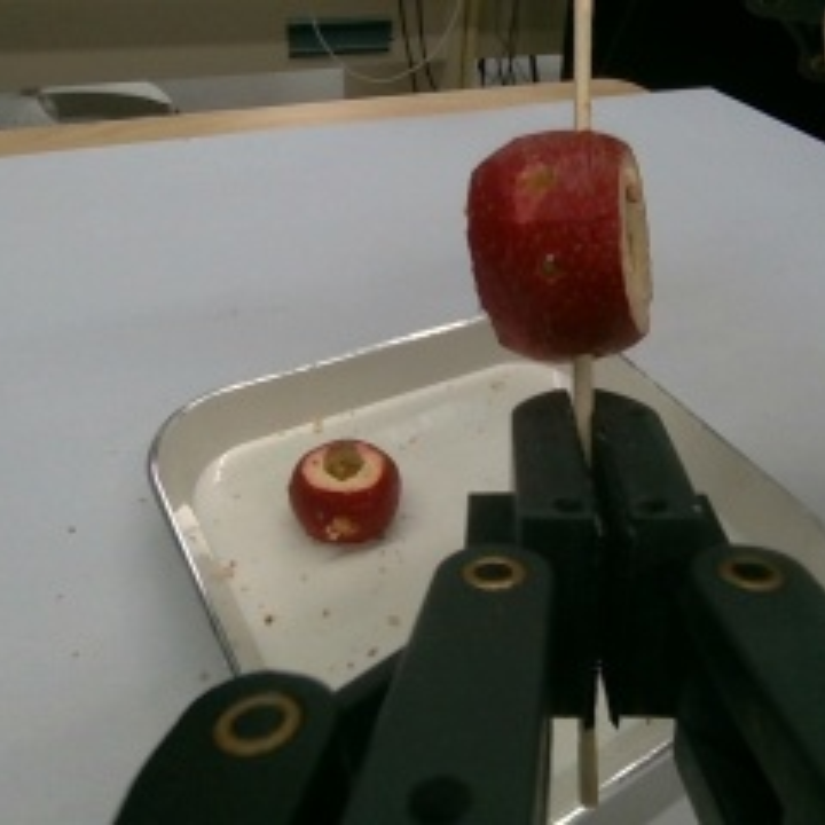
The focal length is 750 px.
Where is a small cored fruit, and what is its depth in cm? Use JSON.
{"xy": [345, 486], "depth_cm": 19.2}
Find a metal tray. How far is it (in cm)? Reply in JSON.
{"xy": [180, 465], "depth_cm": 20.6}
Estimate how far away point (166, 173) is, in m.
0.367
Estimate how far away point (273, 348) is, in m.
0.268
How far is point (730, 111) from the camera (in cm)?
54.5
